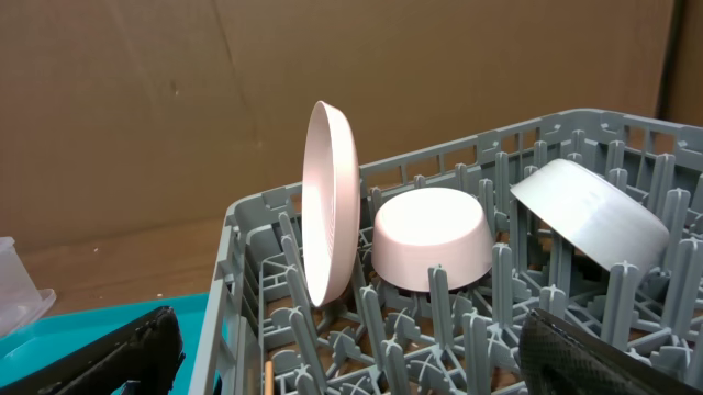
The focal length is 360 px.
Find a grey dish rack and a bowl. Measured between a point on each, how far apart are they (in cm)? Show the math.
Grey dish rack: at (240, 336), depth ≈ 28.1 cm
Bowl: at (431, 225), depth ≈ 30.6 cm
Difference across the image ≈ 17.9 cm
Depth difference = 30.6 - 28.1 = 2.5 cm
Straight-line distance = √(difference across the image² + depth difference²) = √(17.9² + 2.5²) = 18.1 cm
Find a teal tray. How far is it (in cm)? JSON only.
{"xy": [57, 335], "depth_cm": 41.9}
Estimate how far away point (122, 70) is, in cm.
53.8
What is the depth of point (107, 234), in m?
0.659
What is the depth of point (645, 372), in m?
0.061
